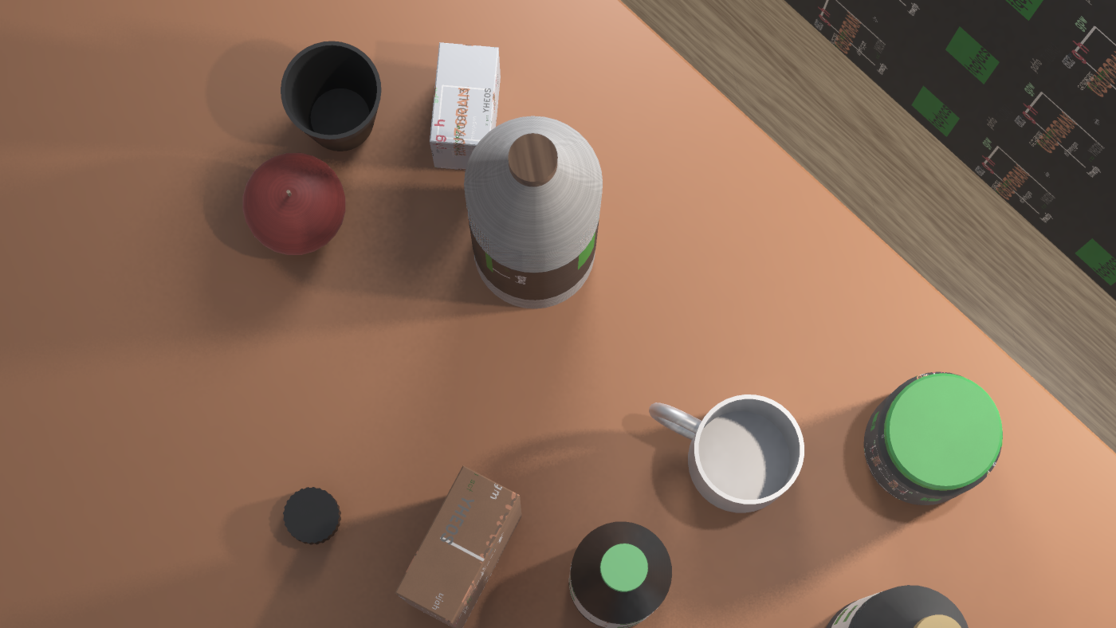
Taking depth into account, what's the distance between the jar located at 933,438 and the cup located at 332,94? I need it in cm.
Answer: About 50 cm apart.
In this photo, does the jar located at 933,438 lie less than 89 cm from the point the shot was taken from? Yes or no?
Answer: no
For this image, determine the depth of the cup located at 332,94. I need it in cm.
Answer: The camera is 187 cm from the cup located at 332,94.
Which of the bottle located at 533,210 and point 1006,444 is the camera farther from?
Answer: Point 1006,444 is farther.
In terms of distance to the camera, which is greater: point 882,73 or point 155,120?
Answer: Point 882,73 is further away.
At what distance from the camera does point 44,337 appear? I need it in cm.
Answer: 185 cm, roughly.
Point 291,84 is how far from the camera? I need it in cm.
Answer: Roughly 180 cm.
How far into the scene is point 146,448, counting from the camera? I need it in cm.
Answer: 184 cm from the camera.
